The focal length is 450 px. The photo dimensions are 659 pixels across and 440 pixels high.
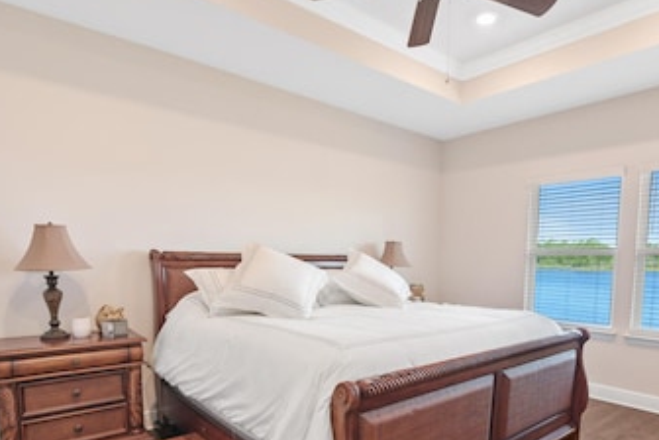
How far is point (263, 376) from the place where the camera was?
6.35 feet

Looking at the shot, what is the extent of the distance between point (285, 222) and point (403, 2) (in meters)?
1.88

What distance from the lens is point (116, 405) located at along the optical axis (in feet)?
8.73

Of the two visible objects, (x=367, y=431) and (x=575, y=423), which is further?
(x=575, y=423)

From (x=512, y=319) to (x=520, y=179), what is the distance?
7.63 ft

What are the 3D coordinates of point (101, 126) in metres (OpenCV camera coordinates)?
(-1.44, -0.55, 3.25)

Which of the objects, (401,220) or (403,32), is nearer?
(403,32)

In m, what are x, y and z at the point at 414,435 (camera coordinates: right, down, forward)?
(0.35, 0.89, 1.67)

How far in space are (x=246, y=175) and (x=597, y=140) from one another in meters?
3.08

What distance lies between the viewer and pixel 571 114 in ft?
13.5

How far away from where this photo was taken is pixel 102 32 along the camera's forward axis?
3.33 meters

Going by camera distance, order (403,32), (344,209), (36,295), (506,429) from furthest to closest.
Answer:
(344,209) > (403,32) > (36,295) > (506,429)

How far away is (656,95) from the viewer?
3564 millimetres

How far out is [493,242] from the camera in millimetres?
4665

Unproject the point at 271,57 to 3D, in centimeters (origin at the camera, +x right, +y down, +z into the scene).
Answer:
(-37, -110, 350)

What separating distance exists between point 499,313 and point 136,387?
2329 millimetres

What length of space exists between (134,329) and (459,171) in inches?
145

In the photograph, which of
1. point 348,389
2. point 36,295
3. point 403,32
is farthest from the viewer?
point 403,32

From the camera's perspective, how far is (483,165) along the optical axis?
4.85m

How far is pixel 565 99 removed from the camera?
153 inches

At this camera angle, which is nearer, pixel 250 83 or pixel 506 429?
pixel 506 429

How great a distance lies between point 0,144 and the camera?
9.60 ft

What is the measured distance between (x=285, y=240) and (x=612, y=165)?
9.64 ft
